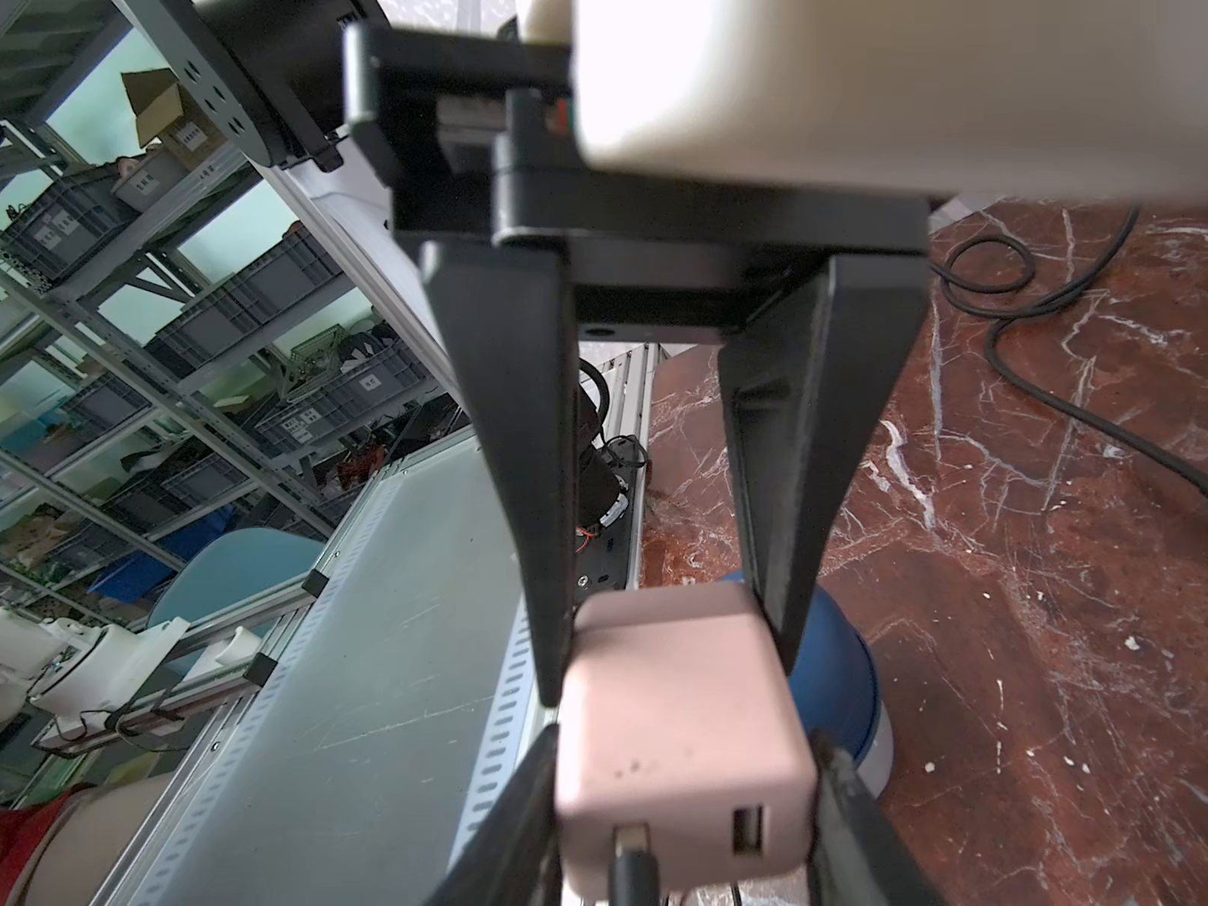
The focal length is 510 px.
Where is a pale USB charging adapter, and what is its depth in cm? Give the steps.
Pixel: (685, 756)
Edges: (558, 751), (799, 723)
Span in the image = sqrt((799 - 558)^2 + (751 - 723)^2) = 243 px
Real span ≈ 3.8 cm
Depth = focal length * real span / span in the image = 510 * 3.8 / 243 = 8.0 cm
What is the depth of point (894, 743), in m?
0.269
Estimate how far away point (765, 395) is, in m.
0.117
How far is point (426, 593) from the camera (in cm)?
58.0
